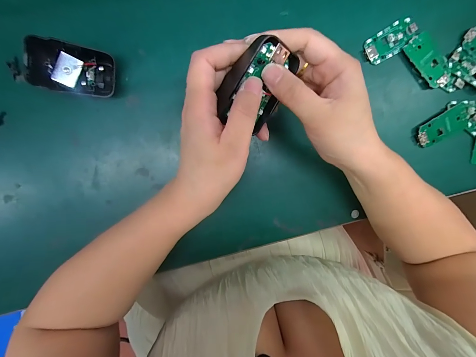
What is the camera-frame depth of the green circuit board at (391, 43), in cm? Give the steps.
Opposite edges: (366, 56), (416, 24)
Actual size parallel to the image plane ≈ 6.7 cm
Apparent size = √((416 - 366)² + (56 - 24)²) = 59 px
Focal length ≈ 250 px
Distance from the camera = focal length × actual size / apparent size = 250 × 6.7 / 59 = 28.4 cm
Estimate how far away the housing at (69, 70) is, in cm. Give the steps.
Opposite edges: (25, 59), (115, 74)
Actual size parallel to the image plane ≈ 8.7 cm
Apparent size = √((115 - 25)² + (74 - 59)²) = 91 px
Distance from the camera = focal length × actual size / apparent size = 250 × 8.7 / 91 = 23.9 cm
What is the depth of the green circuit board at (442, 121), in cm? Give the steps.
Opposite edges: (416, 135), (475, 107)
Actual size parallel to the image plane ≈ 7.9 cm
Apparent size = √((475 - 416)² + (135 - 107)²) = 65 px
Distance from the camera = focal length × actual size / apparent size = 250 × 7.9 / 65 = 30.4 cm
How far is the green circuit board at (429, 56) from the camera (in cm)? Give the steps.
Opposite edges: (411, 38), (445, 84)
Actual size parallel to the image plane ≈ 6.5 cm
Apparent size = √((445 - 411)² + (84 - 38)²) = 57 px
Distance from the camera = focal length × actual size / apparent size = 250 × 6.5 / 57 = 28.5 cm
